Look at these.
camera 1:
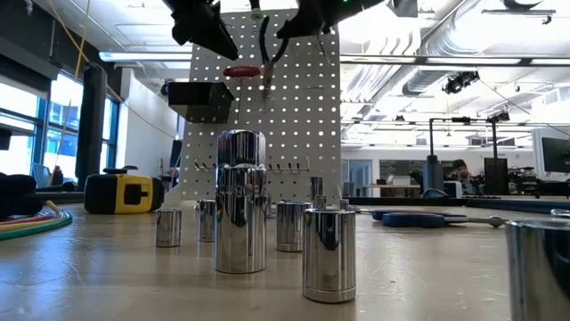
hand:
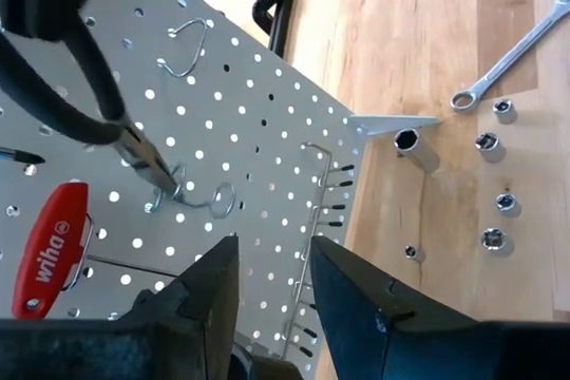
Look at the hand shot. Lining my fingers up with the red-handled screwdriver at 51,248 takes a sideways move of 11.4 centimeters to the left.
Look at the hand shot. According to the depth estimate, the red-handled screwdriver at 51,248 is 17.9 centimeters from the camera.
